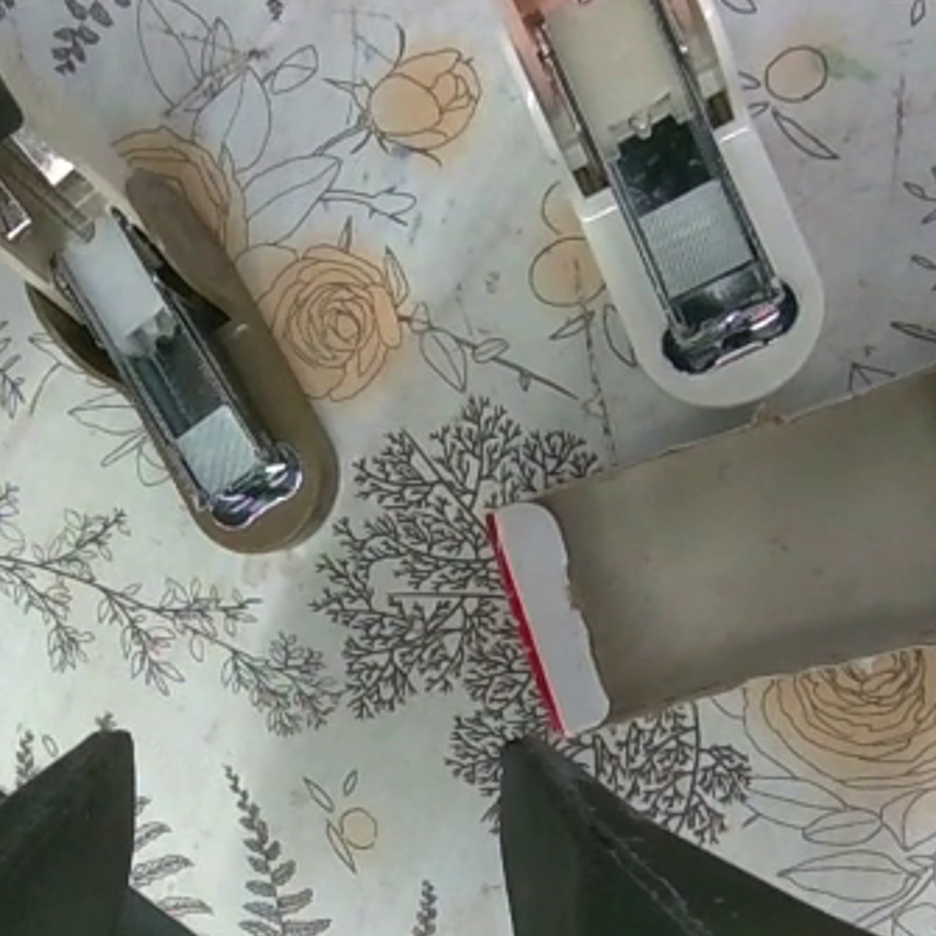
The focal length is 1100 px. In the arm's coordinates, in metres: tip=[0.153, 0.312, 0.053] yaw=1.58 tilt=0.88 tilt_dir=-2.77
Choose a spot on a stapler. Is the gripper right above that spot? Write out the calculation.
Stapler: pixel (618, 37)
Spot straight below the gripper: (425, 718)
Gap right in the image ≈ 0.035 m
Gap up in the image ≈ 0.100 m
Image right, in the arm's axes = (cos(yaw), sin(yaw)) = (cos(1.58), sin(1.58)) = (-0.009, 1.000)
Image up, in the arm's axes = (-sin(yaw), cos(yaw)) = (-1.000, -0.009)
Move = gap right · image right + gap up · image up = 0.035 · (-0.009, 1.000) + 0.100 · (-1.000, -0.009) = (-0.100, 0.034) m
Goal = tip + move = (0.153, 0.312) + (-0.100, 0.034) = (0.053, 0.346) m
Length of the move = √((-0.100)² + 0.034²) = 0.106 m
Lined up (within 0.02 m)? 0.106 ≥ 0.02, so no
